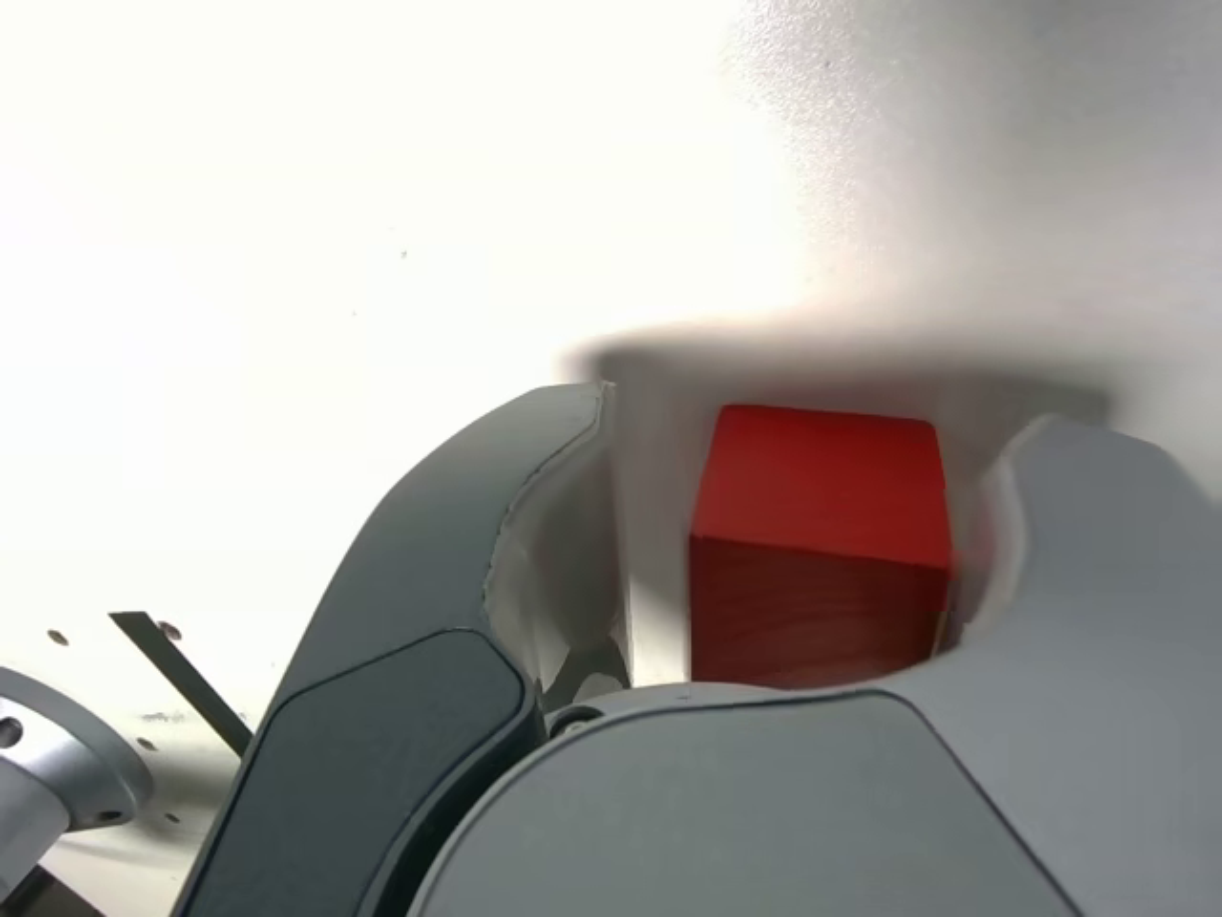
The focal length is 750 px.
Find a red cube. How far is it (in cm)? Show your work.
Location: (821, 530)
Opposite edges: (689, 540), (950, 561)
Size in pixels = √((950 - 689)² + (561 - 540)²) = 262 px
Physical size ≈ 3.6 cm
Distance = focal length · physical size / size in pixels = 750 · 3.6 / 262 = 10.3 cm
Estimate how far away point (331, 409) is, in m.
0.18
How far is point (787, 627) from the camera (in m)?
0.11
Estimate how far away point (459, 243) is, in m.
0.14
